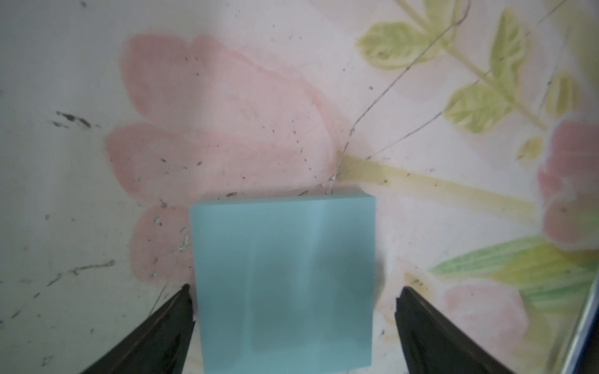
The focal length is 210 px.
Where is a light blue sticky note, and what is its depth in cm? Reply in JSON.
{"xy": [284, 255], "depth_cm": 8.9}
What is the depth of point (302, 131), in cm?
9.4
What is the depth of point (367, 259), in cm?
9.3
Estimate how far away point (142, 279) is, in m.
0.095
